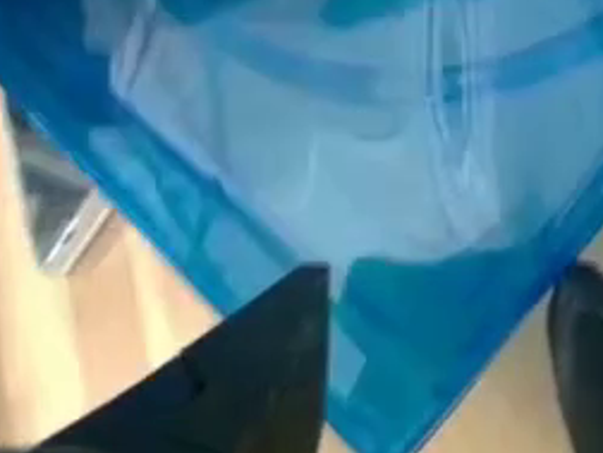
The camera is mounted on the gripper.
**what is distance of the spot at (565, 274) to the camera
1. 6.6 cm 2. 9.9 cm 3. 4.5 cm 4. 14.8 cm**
2. 9.9 cm

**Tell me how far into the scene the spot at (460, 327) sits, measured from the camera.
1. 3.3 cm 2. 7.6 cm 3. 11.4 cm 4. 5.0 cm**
3. 11.4 cm

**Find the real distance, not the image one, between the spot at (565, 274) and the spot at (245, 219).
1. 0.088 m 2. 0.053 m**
2. 0.053 m

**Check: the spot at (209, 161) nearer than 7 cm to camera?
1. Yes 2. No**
2. No

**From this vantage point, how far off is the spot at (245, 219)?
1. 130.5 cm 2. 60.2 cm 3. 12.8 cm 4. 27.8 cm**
3. 12.8 cm

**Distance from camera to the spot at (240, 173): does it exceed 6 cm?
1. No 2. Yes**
2. Yes

